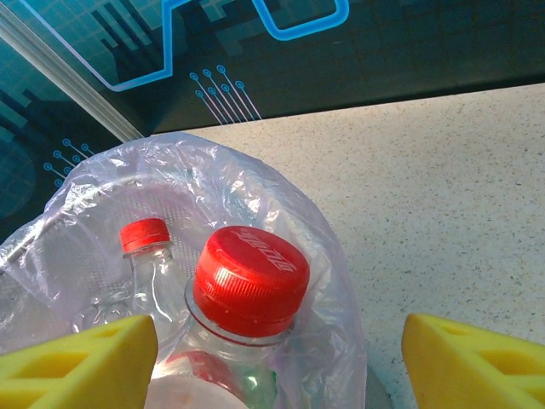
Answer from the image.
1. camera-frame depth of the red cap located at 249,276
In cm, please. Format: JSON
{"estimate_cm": 8.5}
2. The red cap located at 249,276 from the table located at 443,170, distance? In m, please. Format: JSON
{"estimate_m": 0.408}
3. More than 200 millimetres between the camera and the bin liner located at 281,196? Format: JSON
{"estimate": false}
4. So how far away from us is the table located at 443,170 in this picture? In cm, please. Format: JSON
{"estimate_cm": 42.2}
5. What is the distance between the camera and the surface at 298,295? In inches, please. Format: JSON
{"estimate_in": 3.5}
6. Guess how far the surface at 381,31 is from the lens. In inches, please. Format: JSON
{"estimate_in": 17.7}
